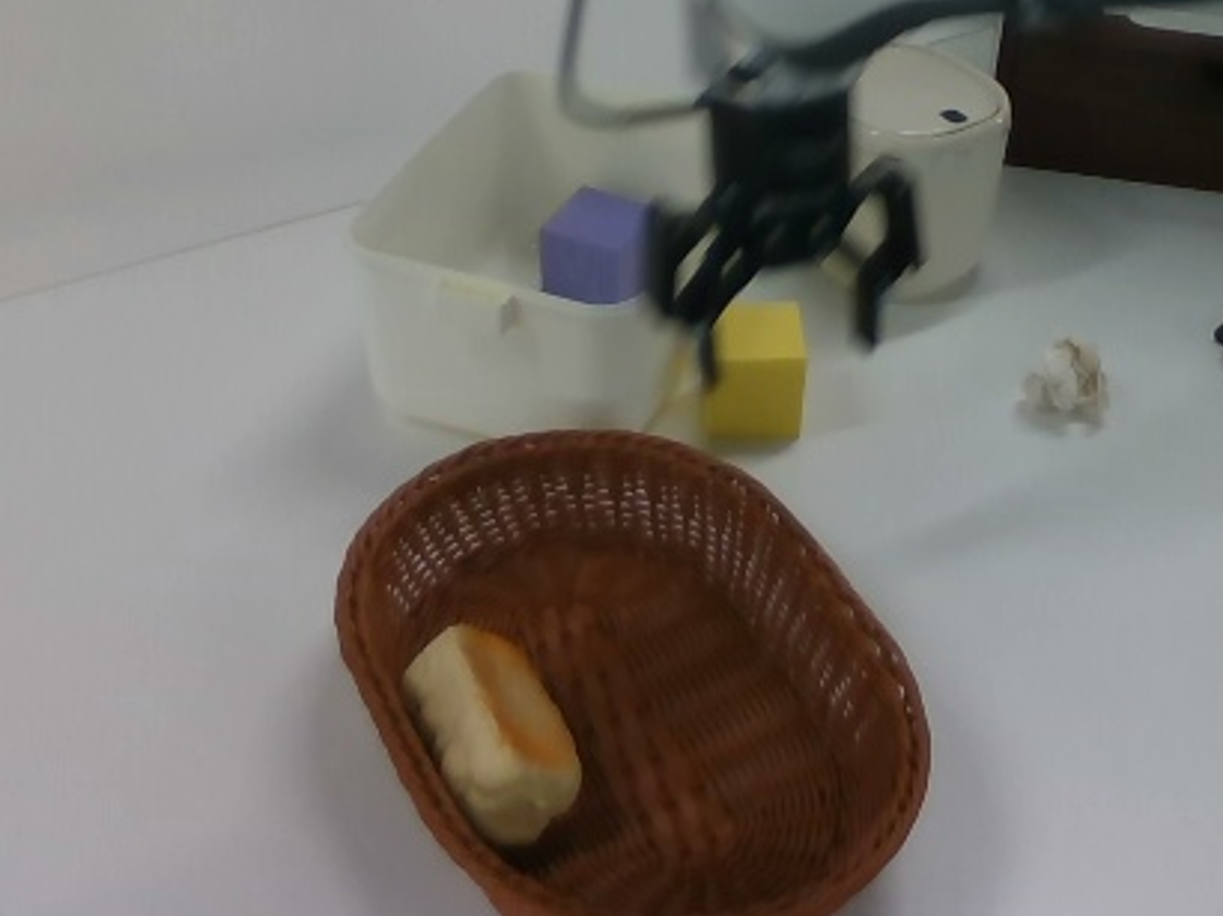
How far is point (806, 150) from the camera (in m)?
0.87
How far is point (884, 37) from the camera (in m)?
0.70
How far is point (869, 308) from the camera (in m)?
0.95
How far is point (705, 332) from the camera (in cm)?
91.8
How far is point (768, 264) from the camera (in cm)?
91.5
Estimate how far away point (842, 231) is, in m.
0.92
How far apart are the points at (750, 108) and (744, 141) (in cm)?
1.6
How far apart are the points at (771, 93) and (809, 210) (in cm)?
7.8
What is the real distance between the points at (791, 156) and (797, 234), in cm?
6.2
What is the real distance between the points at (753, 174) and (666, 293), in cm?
7.7
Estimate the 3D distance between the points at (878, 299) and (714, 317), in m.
0.09
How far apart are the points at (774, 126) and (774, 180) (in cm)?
2.8
